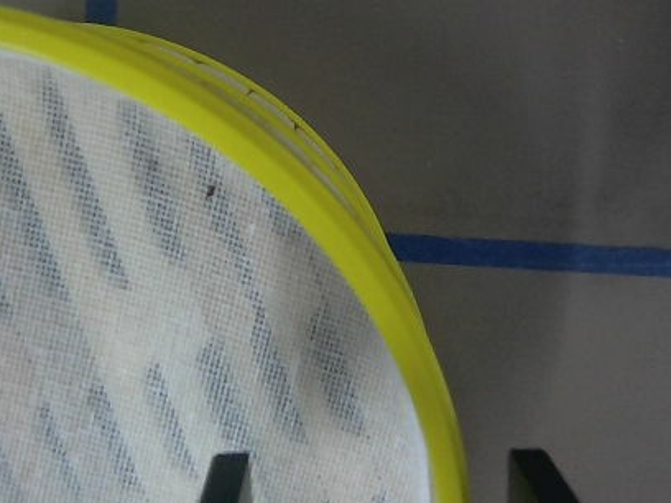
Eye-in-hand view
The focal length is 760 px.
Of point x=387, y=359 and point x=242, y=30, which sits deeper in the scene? Looks like point x=242, y=30.
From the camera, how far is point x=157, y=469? Close to 186 millimeters.
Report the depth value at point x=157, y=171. 164 millimeters from the camera.
